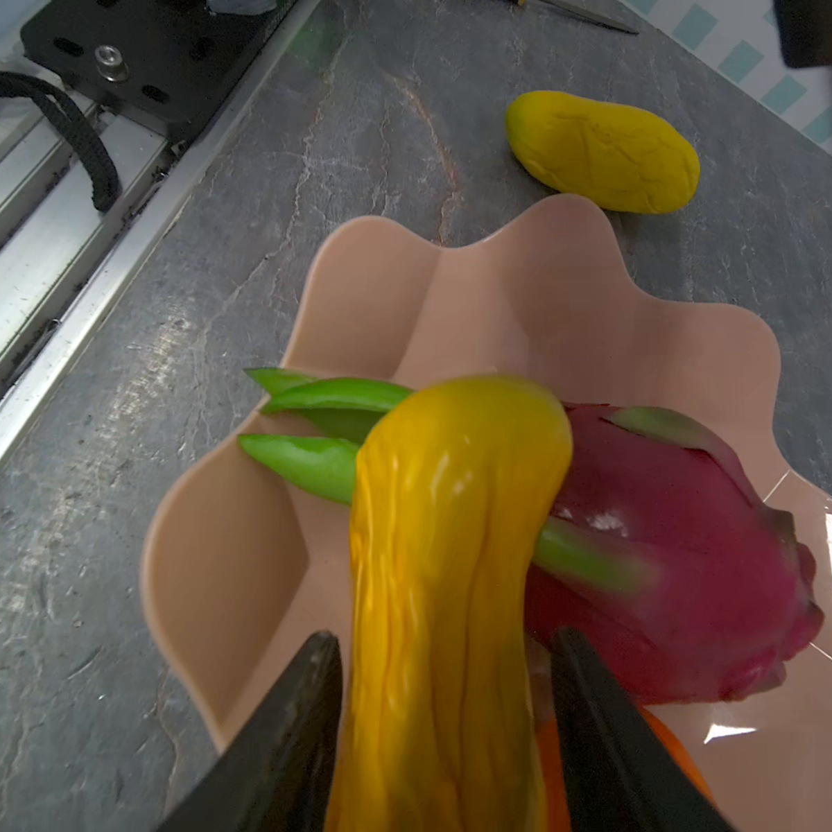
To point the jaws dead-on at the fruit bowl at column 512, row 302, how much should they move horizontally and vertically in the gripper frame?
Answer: 30 millimetres to the right; 32 millimetres up
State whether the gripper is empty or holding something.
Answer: Holding something
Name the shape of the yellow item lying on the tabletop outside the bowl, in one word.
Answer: Oval
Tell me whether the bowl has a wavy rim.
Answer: Yes, it does
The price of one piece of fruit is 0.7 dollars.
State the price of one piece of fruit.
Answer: One piece of fruit costs 0.7 dollars.
